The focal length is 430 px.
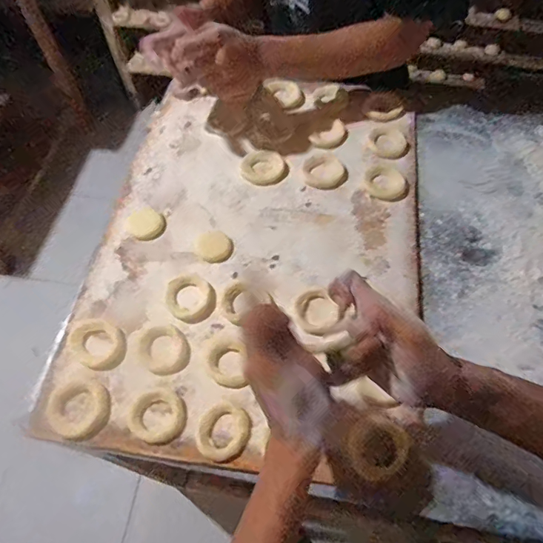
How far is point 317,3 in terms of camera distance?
683 millimetres

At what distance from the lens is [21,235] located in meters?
1.701

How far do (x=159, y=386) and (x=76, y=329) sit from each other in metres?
0.129

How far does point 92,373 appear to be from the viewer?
49.4cm

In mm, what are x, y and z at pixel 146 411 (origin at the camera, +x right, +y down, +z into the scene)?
(-139, 155, 478)

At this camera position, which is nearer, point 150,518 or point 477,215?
point 477,215

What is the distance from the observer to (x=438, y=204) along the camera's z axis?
627mm

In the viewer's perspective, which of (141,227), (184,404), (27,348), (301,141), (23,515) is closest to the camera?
(184,404)

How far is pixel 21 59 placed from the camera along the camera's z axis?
171.5cm

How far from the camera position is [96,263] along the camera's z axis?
0.565 metres

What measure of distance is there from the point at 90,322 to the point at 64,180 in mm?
1570

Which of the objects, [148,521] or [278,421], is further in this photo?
[148,521]

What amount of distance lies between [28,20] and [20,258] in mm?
922

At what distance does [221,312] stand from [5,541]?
1264mm

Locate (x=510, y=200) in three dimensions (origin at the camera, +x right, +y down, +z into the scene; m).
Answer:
(0.350, -0.104, 0.631)

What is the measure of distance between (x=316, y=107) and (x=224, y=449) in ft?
1.754

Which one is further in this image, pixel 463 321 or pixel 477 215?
pixel 477 215

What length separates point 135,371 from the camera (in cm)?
49.8

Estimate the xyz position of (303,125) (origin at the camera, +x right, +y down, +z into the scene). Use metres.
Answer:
(0.051, -0.234, 0.687)

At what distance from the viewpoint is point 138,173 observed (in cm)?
64.1

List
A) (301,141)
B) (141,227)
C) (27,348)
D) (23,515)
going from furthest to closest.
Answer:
(27,348)
(23,515)
(301,141)
(141,227)

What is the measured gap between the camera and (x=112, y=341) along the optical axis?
1.684 ft

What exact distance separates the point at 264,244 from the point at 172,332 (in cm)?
16.7
